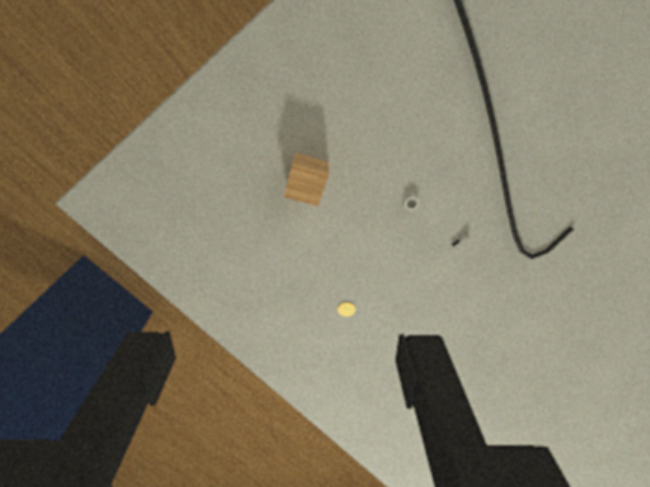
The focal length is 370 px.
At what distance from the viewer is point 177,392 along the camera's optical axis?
1.990 metres

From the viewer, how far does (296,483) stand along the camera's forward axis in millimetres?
2439

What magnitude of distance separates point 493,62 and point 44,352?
4.913ft

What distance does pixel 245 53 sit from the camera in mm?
339

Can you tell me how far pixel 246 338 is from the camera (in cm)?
52.2

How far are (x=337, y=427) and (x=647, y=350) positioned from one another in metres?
0.465

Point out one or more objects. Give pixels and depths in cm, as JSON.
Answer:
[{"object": "coin", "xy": [346, 309], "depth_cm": 49.2}, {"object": "block", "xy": [306, 180], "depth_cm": 36.3}, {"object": "nut", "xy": [413, 205], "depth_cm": 41.2}]

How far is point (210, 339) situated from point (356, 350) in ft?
4.689

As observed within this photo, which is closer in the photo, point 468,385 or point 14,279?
point 468,385

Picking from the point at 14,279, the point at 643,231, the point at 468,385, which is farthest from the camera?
the point at 14,279

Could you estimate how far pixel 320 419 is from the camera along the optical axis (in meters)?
0.614

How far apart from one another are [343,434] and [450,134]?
1.688 ft

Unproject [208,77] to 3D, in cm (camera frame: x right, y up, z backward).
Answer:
(-11.1, 15.8, -34.9)

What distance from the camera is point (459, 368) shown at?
0.550 m

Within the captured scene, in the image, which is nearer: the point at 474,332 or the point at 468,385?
the point at 474,332

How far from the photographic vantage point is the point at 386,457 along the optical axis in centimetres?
66.7

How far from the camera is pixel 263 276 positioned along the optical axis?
46.7 cm

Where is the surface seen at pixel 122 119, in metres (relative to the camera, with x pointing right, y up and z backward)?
(-0.700, 0.428, -1.261)
